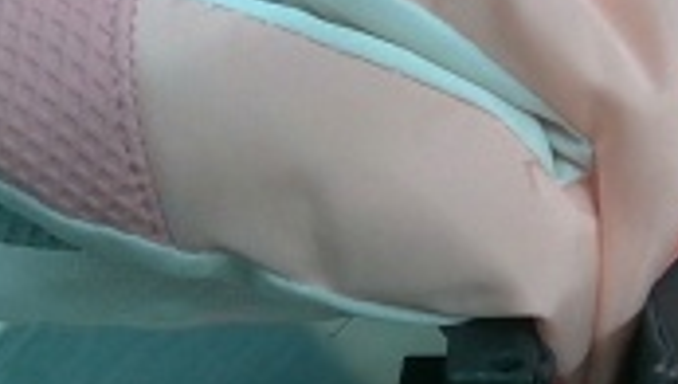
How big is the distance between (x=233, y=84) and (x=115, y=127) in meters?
0.010

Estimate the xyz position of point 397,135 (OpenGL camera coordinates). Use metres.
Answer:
(0.005, 0.005, -0.077)

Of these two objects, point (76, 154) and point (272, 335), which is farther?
point (272, 335)

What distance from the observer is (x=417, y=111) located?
0.255 feet

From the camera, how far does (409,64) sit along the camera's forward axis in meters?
0.079

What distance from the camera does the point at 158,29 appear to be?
75 millimetres

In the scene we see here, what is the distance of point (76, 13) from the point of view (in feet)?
0.249

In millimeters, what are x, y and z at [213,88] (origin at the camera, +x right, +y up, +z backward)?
(-10, 8, -76)

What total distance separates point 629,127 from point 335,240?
30mm

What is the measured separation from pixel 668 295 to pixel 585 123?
0.069 ft

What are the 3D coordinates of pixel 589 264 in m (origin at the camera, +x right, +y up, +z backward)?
(0.025, -0.007, -0.084)

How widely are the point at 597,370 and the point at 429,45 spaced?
0.039 metres

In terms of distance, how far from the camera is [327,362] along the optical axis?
27.9 cm

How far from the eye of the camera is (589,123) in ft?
0.265

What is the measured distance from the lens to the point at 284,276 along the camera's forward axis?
83 mm

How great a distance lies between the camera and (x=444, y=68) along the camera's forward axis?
0.081 metres

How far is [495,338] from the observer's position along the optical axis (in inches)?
3.25

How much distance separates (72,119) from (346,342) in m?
0.216

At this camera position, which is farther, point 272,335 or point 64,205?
point 272,335

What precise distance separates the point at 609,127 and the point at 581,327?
0.070ft

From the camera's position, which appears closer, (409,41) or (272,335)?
(409,41)
